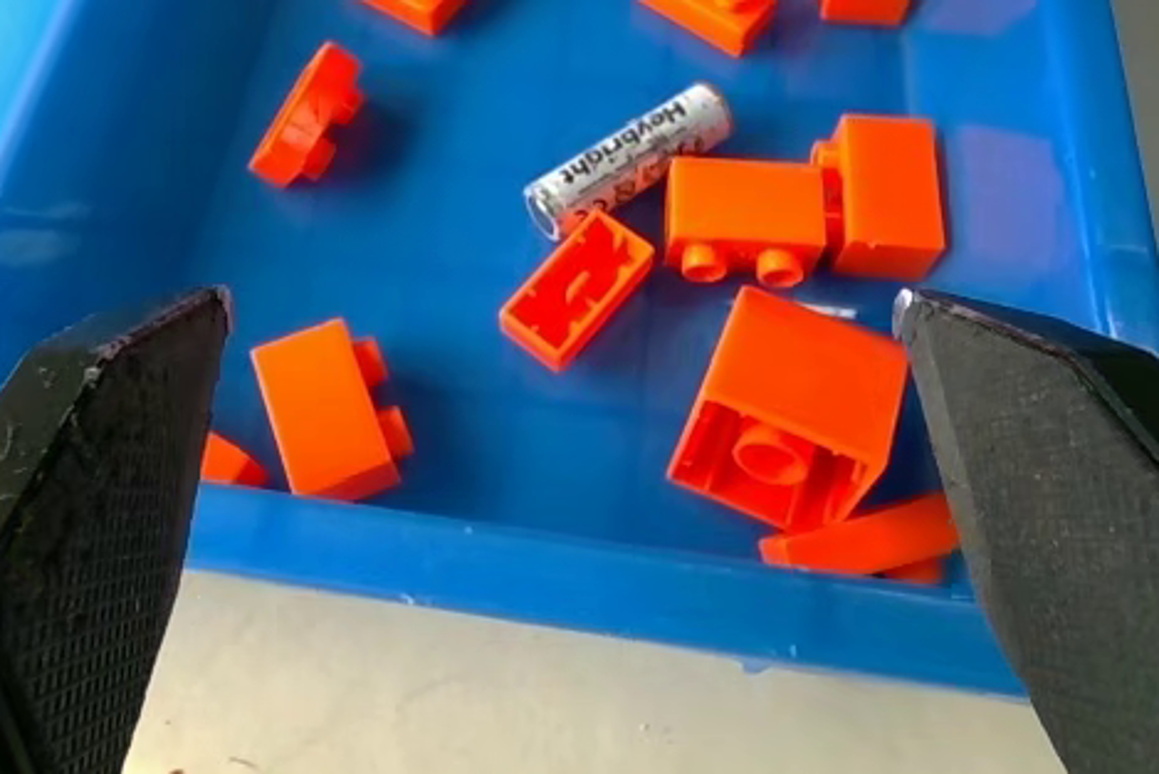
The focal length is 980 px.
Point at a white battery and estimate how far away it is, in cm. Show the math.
Pixel: (628, 161)
Edges: (535, 218), (725, 101)
Size in the image = √((725 - 535)² + (218 - 101)²) = 223 px
True size ≈ 4.6 cm
Distance = focal length · true size / size in the image = 980 · 4.6 / 223 = 20.2 cm
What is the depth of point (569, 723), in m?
0.16
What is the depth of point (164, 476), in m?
0.08
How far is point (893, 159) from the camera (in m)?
0.19
